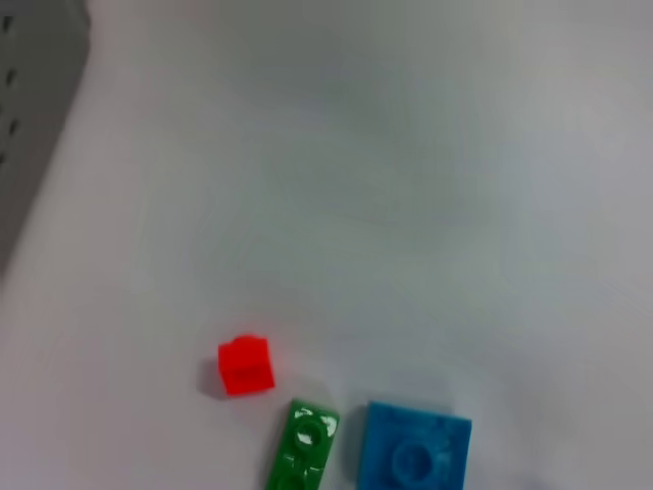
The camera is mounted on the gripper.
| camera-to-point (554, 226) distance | 0.212 m. |
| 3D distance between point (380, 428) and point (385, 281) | 0.047 m. |
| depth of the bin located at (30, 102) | 0.176 m. |
